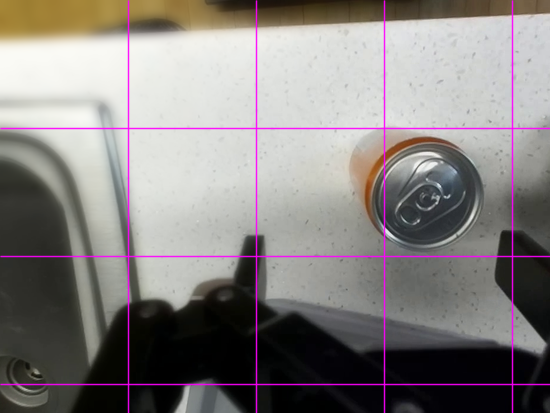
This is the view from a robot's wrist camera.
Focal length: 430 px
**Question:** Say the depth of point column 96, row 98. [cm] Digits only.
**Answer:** 31.5

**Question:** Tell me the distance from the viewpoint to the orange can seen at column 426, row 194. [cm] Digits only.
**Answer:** 20.3

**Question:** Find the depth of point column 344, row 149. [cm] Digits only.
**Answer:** 30.7

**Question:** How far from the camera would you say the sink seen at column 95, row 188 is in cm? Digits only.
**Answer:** 32.5

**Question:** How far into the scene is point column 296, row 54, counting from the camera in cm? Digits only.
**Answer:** 29.6

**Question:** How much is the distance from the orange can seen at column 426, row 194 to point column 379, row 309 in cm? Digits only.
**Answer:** 15.1

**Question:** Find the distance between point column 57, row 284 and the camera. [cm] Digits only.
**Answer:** 40.3

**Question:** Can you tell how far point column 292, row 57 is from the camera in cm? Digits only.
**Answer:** 29.7

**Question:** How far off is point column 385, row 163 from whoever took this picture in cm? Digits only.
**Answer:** 20.6

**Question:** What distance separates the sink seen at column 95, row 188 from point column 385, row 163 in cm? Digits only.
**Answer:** 22.0

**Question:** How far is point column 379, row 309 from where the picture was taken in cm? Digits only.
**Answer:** 32.8

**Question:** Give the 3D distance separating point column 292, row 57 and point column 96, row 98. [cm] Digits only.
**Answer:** 14.1

